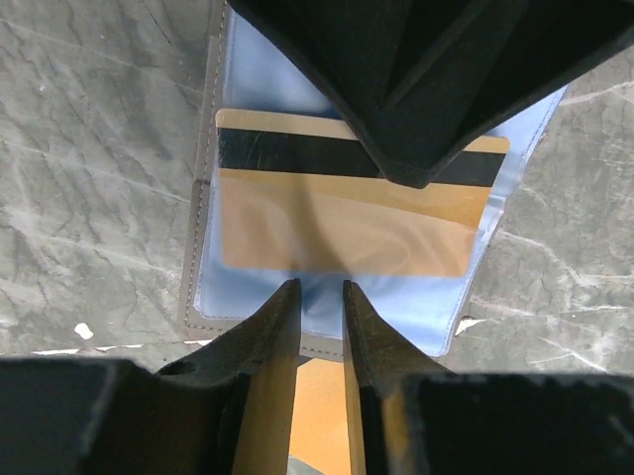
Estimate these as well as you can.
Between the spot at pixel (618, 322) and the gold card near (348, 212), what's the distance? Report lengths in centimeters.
12.4 cm.
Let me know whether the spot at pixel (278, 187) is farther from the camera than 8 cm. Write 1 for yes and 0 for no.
1
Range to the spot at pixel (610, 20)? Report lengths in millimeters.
61 mm.
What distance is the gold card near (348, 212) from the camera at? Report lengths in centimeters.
13.8 cm.
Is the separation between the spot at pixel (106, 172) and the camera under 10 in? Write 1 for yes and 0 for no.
1
